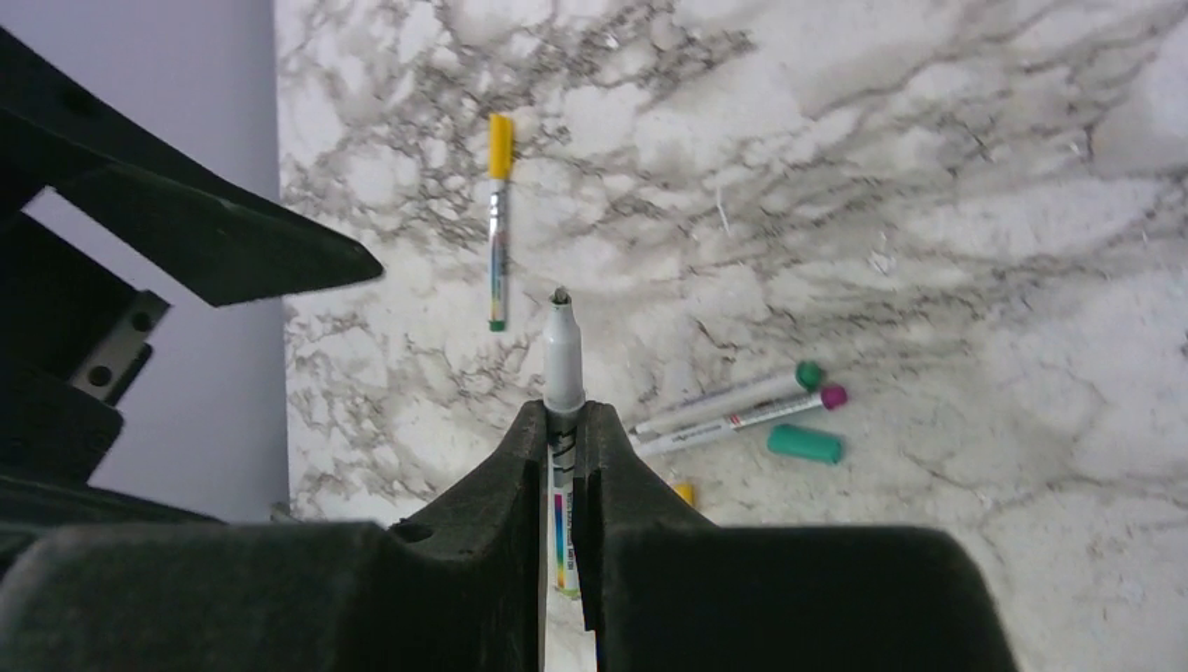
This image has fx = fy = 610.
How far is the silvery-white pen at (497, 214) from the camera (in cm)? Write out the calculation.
Actual span: about 13.9 cm
Edge pixels: (494, 331), (501, 117)
Apparent span = sqrt((501 - 494)^2 + (331 - 117)^2) = 214 px
Distance = focal length * actual span / apparent span = 610 * 13.9 / 214 = 39.6 cm
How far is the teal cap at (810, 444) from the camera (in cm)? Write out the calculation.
Actual span: about 3.1 cm
Edge pixels: (769, 436), (842, 451)
Apparent span = sqrt((842 - 769)^2 + (451 - 436)^2) = 75 px
Distance = focal length * actual span / apparent span = 610 * 3.1 / 75 = 25.2 cm
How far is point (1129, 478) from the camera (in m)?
0.20
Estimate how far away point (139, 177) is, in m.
0.14
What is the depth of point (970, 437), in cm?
23.3
